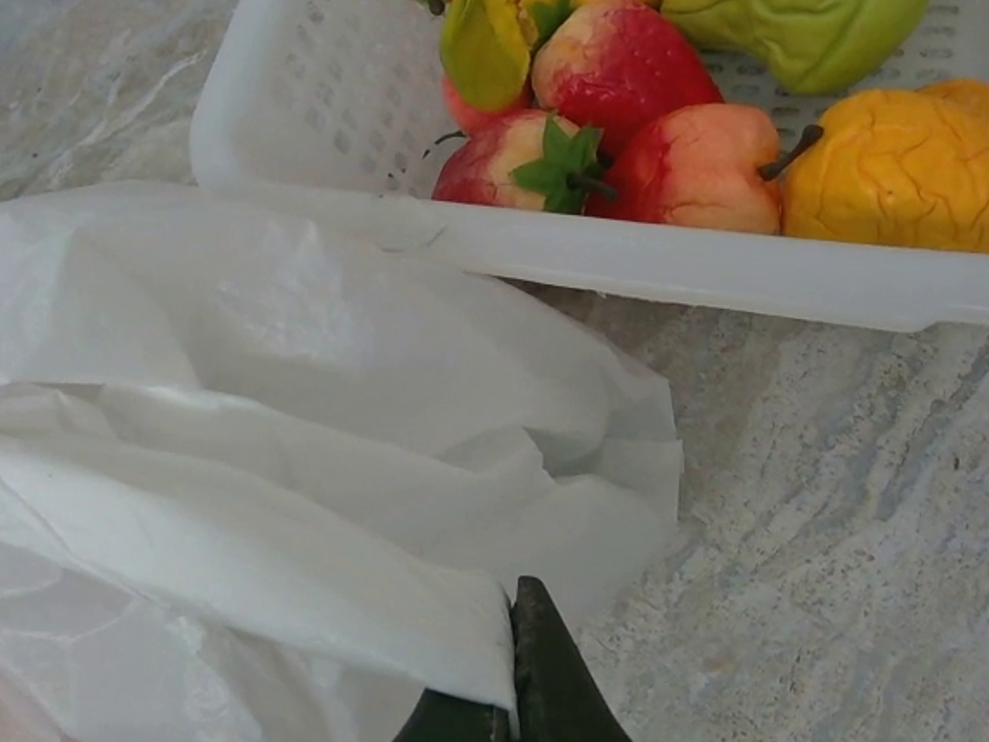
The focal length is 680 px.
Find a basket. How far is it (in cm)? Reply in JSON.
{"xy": [319, 120], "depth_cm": 23.2}
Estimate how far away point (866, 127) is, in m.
0.180
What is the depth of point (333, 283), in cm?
14.7
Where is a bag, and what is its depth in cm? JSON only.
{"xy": [260, 455], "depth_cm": 12.7}
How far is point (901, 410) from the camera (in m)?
0.217
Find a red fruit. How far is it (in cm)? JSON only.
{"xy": [615, 68], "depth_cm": 23.1}
